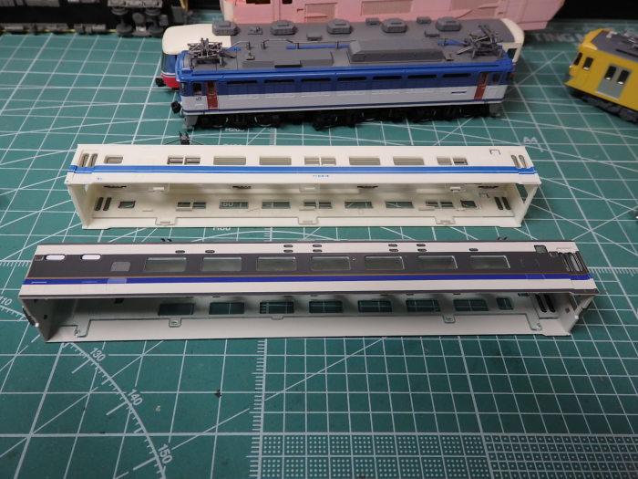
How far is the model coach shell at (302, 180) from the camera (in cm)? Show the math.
Edge pixels: (65, 186), (538, 186)
Real span ≈ 14.4 cm
Apparent span = 538 − 65 = 473 px
Focal length ≈ 500 px
Distance from the camera = focal length × real span ÷ apparent span = 500 × 14.4 ÷ 473 = 15.2 cm
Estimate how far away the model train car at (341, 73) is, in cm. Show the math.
Edge pixels: (162, 75), (514, 71)
Real span ≈ 13.2 cm
Apparent span = √((514 − 162)² + (75 − 71)²) = 352 px
Distance from the camera = focal length × real span ÷ apparent span = 500 × 13.2 ÷ 352 = 18.8 cm
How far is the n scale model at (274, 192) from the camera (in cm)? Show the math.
Edge pixels: (67, 186), (539, 186)
Real span ≈ 14.4 cm
Apparent span = 539 − 67 = 472 px
Distance from the camera = focal length × real span ÷ apparent span = 500 × 14.4 ÷ 472 = 15.3 cm
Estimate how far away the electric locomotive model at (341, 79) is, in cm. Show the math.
Edge pixels: (173, 74), (514, 70)
Real span ≈ 12.8 cm
Apparent span = √((514 − 173)² + (74 − 70)²) = 341 px
Distance from the camera = focal length × real span ÷ apparent span = 500 × 12.8 ÷ 341 = 18.8 cm
